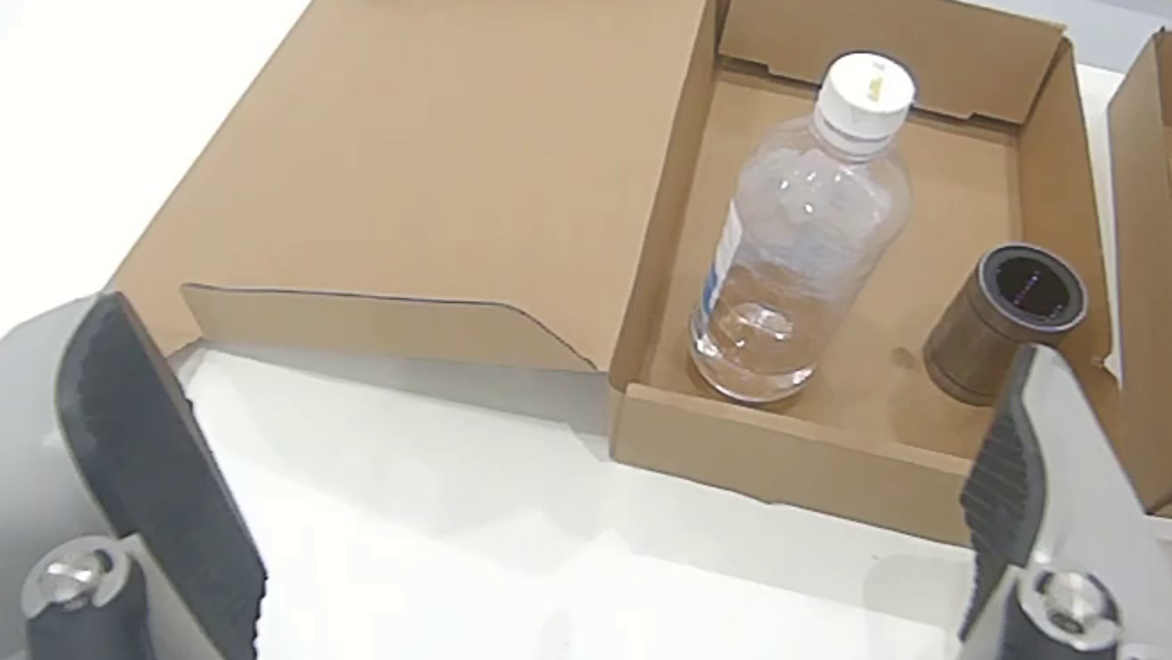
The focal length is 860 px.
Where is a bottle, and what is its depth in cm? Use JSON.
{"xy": [817, 213], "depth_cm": 31.7}
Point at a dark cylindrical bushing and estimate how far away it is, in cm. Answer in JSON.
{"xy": [1023, 291], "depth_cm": 40.1}
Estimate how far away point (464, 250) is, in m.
0.409
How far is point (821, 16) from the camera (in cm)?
52.9
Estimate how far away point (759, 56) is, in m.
0.550
